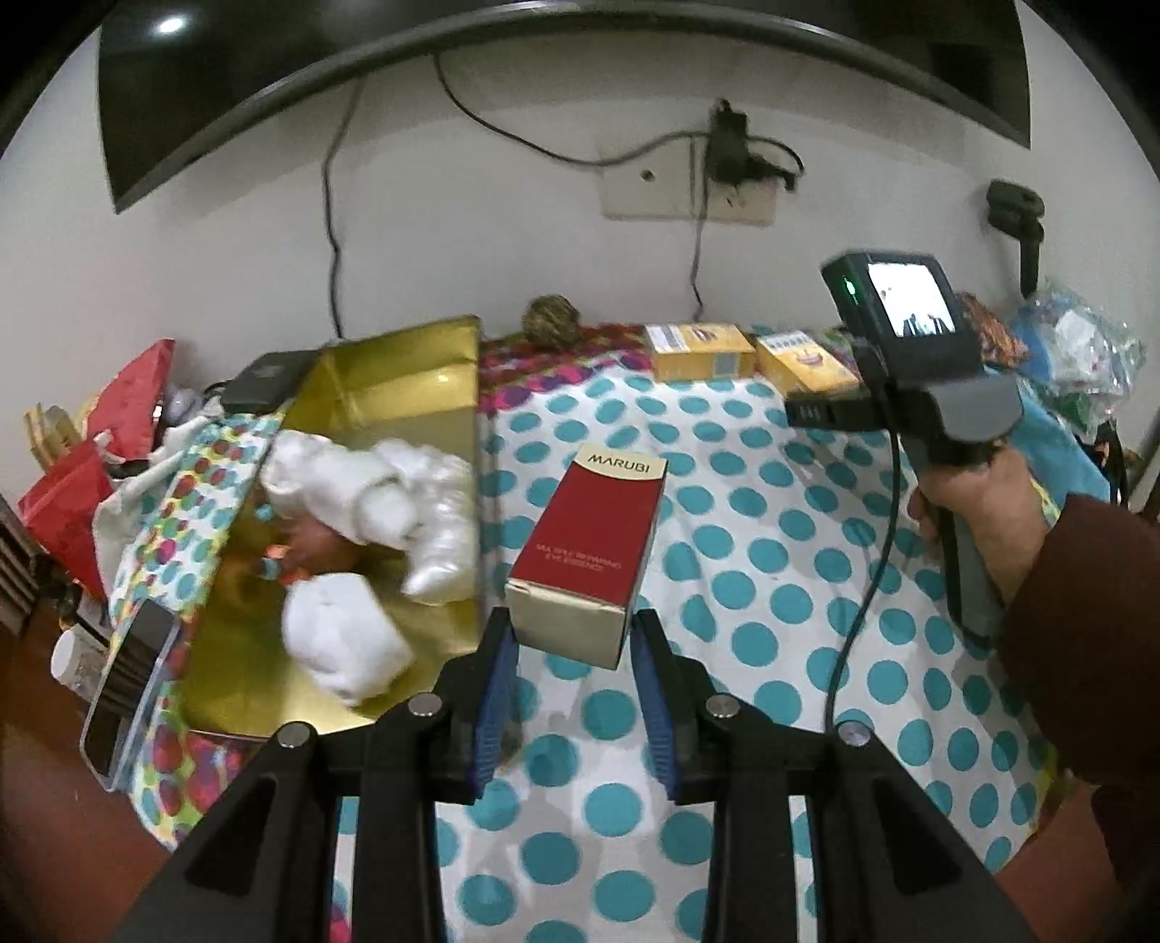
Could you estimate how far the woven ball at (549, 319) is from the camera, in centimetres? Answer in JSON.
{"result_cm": 36.6}
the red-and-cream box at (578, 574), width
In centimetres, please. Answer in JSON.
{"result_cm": 2.8}
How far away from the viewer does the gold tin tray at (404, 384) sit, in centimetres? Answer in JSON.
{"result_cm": 37.5}
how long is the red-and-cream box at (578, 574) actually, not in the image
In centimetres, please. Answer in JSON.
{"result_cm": 5.7}
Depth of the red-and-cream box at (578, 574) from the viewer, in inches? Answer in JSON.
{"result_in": 3.8}
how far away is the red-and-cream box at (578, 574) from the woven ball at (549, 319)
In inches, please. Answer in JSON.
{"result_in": 12.6}
